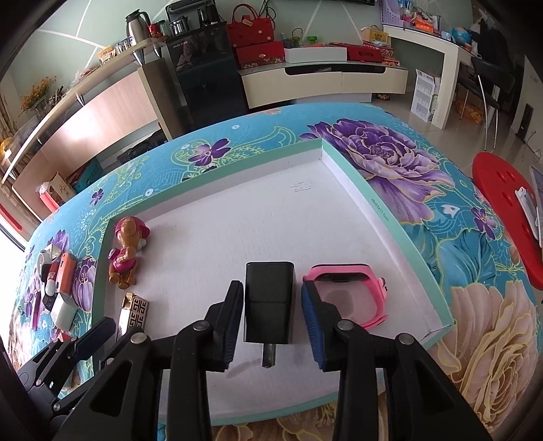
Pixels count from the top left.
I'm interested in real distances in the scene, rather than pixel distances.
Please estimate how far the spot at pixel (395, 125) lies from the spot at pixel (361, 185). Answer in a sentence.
A string stretched from the spot at pixel (395, 125) to the spot at pixel (361, 185) would measure 22.1 cm.
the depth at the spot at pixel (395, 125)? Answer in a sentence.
The depth of the spot at pixel (395, 125) is 27.9 cm.
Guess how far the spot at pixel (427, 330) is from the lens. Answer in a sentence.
The spot at pixel (427, 330) is at a depth of 11.6 cm.
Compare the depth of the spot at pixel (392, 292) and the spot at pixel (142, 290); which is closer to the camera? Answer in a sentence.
Of the spot at pixel (392, 292) and the spot at pixel (142, 290), the camera is closer to the spot at pixel (392, 292).
